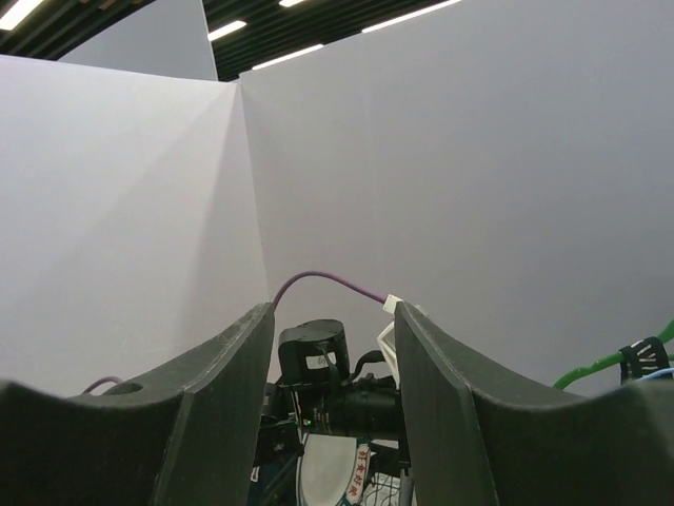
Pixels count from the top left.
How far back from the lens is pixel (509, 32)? 69.7 centimetres
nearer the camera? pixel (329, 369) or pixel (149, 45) pixel (329, 369)
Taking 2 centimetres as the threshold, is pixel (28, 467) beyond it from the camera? yes
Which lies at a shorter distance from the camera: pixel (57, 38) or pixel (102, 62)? pixel (102, 62)
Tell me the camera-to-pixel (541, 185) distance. 71.7 centimetres
